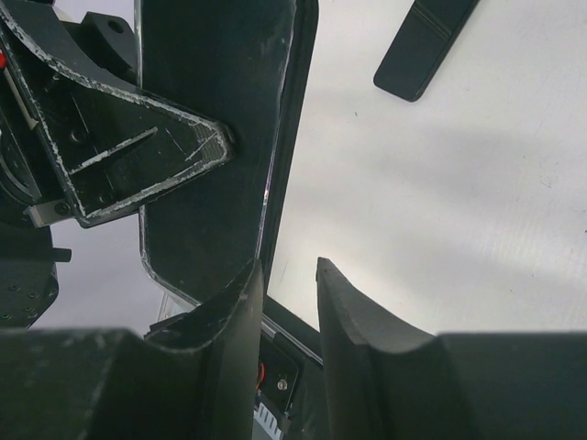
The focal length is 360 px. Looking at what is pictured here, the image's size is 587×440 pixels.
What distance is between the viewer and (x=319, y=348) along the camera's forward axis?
442 millimetres

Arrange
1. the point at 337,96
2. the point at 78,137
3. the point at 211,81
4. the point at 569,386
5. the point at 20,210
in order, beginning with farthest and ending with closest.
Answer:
the point at 337,96
the point at 20,210
the point at 78,137
the point at 211,81
the point at 569,386

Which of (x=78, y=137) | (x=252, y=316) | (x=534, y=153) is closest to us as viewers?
(x=252, y=316)

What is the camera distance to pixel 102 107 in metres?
0.15

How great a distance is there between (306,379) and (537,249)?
0.30 metres

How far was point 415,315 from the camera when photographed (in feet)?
1.18

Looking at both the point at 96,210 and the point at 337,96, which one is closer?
the point at 96,210

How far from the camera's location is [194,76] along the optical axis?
138 millimetres

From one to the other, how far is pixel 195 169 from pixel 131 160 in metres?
0.04

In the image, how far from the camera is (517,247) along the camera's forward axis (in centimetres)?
30.1

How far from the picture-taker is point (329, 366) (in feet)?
0.32

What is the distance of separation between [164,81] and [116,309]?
0.69m

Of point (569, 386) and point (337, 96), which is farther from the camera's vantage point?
point (337, 96)

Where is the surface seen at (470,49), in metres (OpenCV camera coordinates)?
(0.174, -0.173, 0.349)

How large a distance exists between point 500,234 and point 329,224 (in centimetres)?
19.7

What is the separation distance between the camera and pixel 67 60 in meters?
0.15

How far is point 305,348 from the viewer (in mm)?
456

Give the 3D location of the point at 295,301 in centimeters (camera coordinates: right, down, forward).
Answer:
(0.2, 10.2, 48.1)

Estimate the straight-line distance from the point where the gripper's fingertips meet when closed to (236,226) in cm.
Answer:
2.9

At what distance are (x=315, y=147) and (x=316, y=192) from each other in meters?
0.06

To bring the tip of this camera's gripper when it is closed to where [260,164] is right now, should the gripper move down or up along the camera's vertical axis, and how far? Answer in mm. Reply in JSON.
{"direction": "up", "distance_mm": 41}

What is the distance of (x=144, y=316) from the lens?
765 mm

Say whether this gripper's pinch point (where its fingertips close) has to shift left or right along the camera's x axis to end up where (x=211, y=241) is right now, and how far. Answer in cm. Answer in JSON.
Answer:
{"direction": "left", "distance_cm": 3.6}

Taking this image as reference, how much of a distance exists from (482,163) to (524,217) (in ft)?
0.20

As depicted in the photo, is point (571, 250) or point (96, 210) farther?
point (571, 250)

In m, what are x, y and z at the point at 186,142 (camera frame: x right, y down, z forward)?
(-0.042, -0.032, 0.137)

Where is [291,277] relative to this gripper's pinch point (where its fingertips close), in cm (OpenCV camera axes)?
(-0.3, 5.5, 34.4)
